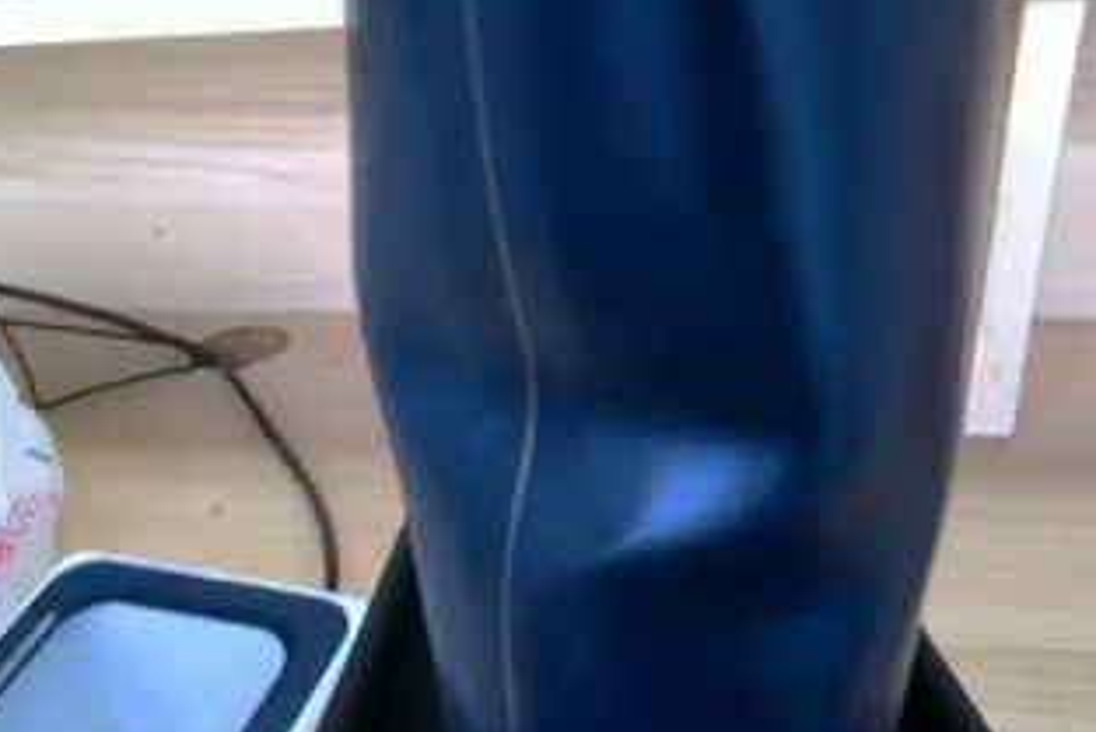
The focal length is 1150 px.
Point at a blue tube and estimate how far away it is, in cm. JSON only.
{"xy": [674, 54], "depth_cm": 4.4}
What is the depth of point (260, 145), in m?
0.534
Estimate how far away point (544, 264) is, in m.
0.050
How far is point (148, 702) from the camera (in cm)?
26.1
